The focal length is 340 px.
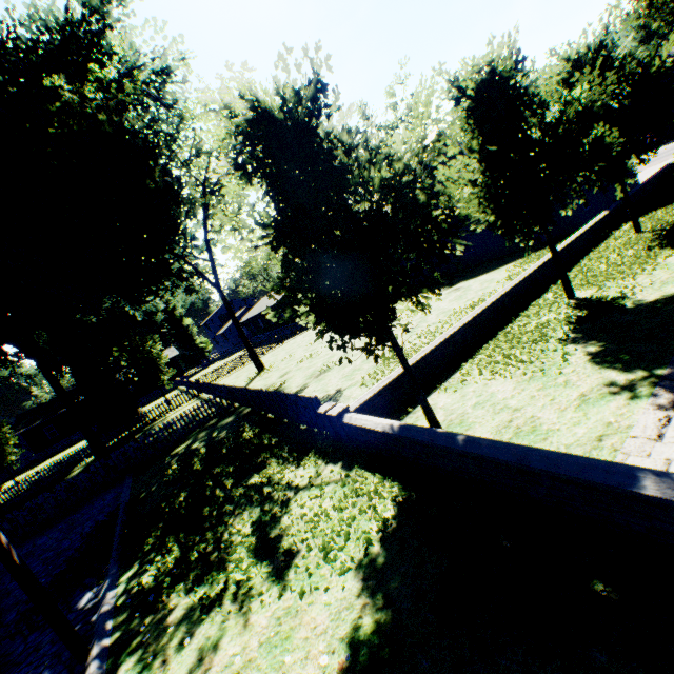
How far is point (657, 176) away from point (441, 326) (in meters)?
19.0

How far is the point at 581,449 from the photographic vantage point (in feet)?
16.4

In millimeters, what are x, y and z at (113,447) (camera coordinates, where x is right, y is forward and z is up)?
(-17432, 26250, -8572)

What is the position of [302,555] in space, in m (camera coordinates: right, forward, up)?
(-0.57, 5.59, -3.63)

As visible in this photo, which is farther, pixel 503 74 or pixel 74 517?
pixel 74 517

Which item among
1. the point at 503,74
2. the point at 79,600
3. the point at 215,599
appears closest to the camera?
the point at 215,599

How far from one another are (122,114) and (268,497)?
29.7 meters

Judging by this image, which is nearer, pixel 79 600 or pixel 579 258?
pixel 79 600

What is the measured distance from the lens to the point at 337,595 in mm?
4645

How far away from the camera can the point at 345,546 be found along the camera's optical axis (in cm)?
542

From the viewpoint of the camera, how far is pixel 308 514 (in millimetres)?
6656

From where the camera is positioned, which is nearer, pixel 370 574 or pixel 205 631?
pixel 370 574

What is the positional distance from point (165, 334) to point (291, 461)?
67843 millimetres

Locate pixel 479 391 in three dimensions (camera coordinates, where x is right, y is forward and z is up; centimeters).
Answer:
(338, 797, -128)

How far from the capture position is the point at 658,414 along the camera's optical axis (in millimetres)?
4938

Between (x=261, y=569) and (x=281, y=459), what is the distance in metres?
3.81

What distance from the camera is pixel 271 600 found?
16.7 ft

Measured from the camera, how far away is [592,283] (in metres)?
10.7

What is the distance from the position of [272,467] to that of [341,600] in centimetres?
503

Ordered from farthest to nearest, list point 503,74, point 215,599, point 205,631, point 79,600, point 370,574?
1. point 503,74
2. point 79,600
3. point 215,599
4. point 205,631
5. point 370,574

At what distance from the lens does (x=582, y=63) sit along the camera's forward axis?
41.2ft

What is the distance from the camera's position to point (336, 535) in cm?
570

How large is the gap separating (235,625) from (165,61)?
111 ft
